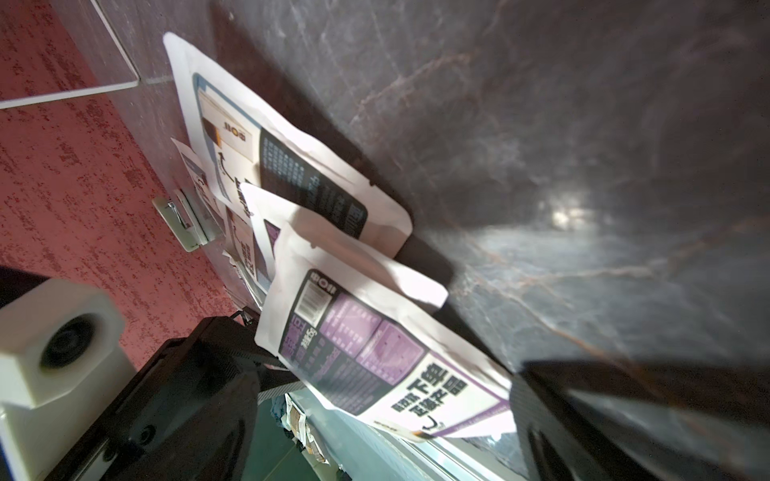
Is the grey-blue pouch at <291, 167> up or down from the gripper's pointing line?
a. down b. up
b
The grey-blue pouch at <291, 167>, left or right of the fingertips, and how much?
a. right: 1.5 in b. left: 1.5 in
b
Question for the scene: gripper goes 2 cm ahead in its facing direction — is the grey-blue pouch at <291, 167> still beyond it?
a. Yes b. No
a
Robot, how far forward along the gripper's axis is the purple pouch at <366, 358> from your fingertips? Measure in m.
0.016 m
